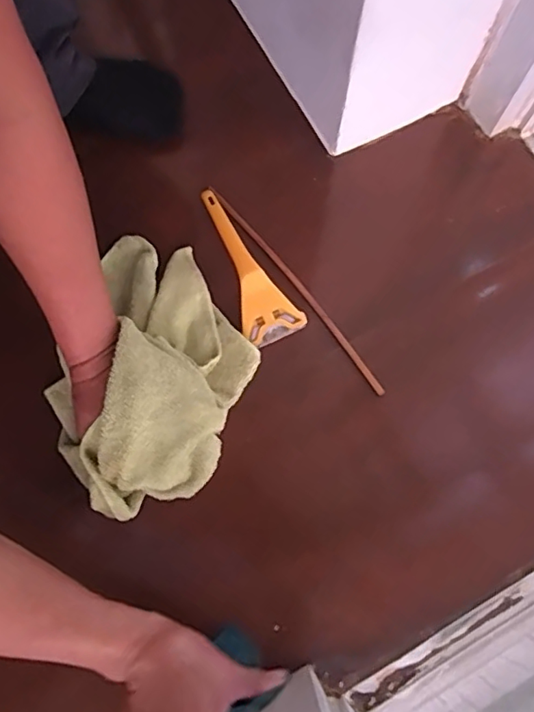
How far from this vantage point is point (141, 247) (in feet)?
1.65

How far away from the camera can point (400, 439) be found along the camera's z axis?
0.49m

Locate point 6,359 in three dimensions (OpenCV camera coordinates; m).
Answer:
(-0.278, 0.003, 0.576)

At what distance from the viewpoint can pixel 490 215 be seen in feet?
1.68

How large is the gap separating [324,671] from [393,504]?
0.14 m

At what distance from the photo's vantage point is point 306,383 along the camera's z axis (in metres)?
0.50

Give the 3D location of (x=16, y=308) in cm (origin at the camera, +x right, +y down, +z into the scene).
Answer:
(-27.3, -5.2, 58.7)

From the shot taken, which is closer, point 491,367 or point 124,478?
point 124,478

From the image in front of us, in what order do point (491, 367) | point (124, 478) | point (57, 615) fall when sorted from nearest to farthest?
point (57, 615) → point (124, 478) → point (491, 367)

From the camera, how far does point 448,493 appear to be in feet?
1.53

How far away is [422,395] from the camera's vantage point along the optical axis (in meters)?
0.50

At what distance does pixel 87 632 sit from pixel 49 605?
0.03m

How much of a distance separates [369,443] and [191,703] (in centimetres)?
24.7

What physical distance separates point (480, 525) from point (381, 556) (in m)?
0.09

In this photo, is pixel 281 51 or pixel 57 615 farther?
pixel 281 51

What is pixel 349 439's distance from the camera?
492 mm

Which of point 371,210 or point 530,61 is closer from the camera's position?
point 530,61

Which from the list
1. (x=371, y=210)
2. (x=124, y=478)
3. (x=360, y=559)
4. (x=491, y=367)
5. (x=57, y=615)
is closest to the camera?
(x=57, y=615)

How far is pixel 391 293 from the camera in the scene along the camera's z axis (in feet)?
1.74

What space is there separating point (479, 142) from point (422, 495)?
351 mm

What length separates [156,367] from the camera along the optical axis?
43.4cm

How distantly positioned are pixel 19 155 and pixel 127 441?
20.8 centimetres

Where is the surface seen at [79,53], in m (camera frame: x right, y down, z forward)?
(-0.179, -0.288, 0.514)
